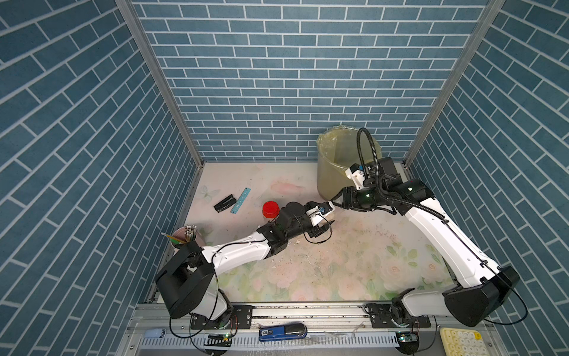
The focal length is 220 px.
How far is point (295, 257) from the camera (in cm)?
89.2
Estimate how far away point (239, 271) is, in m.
0.861
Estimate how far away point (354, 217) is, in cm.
101.4
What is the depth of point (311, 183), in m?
1.139
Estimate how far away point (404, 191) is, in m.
0.500
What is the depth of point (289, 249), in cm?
91.5
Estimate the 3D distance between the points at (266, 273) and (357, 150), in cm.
57.6
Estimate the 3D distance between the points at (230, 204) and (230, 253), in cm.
56.2
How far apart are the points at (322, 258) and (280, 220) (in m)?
0.369
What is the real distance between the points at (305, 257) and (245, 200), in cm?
39.9
